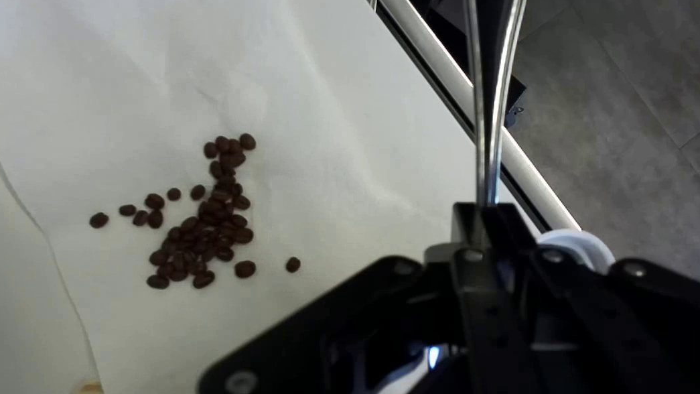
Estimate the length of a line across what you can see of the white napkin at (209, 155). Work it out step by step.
Physical size ≈ 23.7 cm
Edge pixels: (42, 229), (413, 66)
Apparent size = √((413 - 42)² + (229 - 66)²) = 405 px
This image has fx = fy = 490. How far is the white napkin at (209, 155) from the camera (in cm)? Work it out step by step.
Depth = focal length × physical size / apparent size = 490 × 23.7 / 405 = 28.7 cm
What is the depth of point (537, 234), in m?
0.309
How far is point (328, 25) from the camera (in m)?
0.307
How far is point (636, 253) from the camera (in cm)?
122.1
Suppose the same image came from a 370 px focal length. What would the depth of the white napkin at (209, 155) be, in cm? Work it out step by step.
Depth = focal length × physical size / apparent size = 370 × 23.7 / 405 = 21.7 cm
